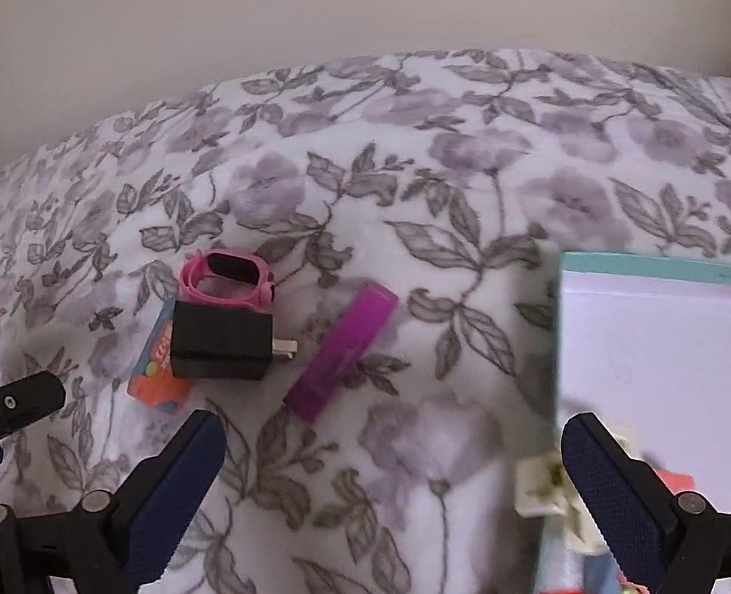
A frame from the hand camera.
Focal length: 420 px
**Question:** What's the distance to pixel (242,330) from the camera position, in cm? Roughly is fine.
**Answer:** From the viewpoint of this photo, pixel (242,330) is 19 centimetres away.

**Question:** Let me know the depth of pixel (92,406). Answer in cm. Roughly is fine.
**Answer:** In camera coordinates, pixel (92,406) has a depth of 24 centimetres.

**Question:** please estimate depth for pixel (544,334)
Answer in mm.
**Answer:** Pixel (544,334) appears at a camera distance of 197 millimetres.

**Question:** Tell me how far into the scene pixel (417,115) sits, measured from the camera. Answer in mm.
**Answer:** Seen from the camera, pixel (417,115) lies at a depth of 297 millimetres.

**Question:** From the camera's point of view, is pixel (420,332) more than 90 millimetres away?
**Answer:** yes

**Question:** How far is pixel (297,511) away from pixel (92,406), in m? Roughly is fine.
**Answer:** Measured in 3D, the distance from pixel (297,511) to pixel (92,406) is 0.17 metres.

